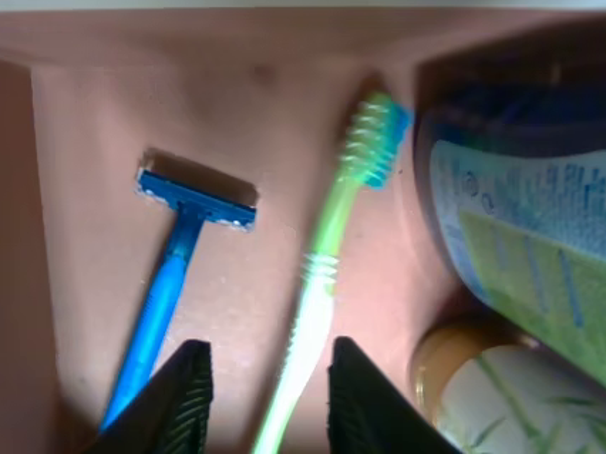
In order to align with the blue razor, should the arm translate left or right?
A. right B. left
B
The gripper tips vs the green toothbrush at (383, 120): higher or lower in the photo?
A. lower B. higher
A
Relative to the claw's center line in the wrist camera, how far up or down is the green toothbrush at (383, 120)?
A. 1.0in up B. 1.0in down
A
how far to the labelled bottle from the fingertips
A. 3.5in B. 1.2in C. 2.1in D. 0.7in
A
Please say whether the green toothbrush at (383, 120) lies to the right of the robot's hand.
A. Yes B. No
A
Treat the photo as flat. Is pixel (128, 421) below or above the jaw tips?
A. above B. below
B
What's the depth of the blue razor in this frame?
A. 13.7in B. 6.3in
B
